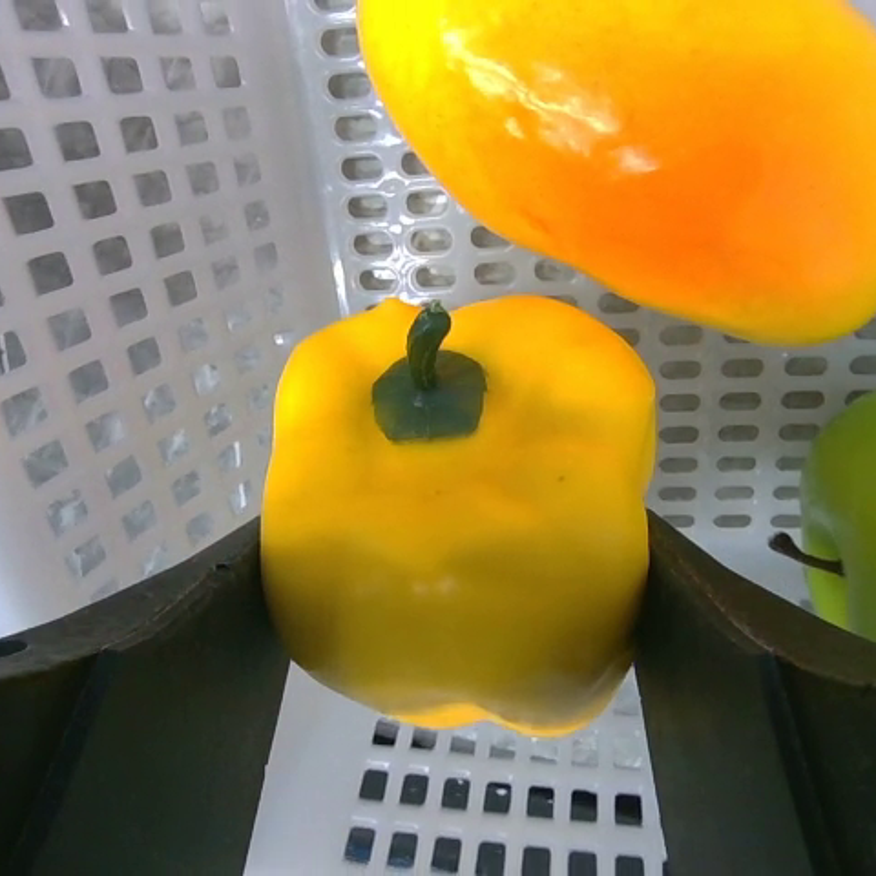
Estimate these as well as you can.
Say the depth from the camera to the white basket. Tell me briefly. It's 14.4 cm away.
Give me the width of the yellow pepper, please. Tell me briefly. Around 6.1 cm, I'd say.
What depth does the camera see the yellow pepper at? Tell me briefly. Depth: 10.5 cm.
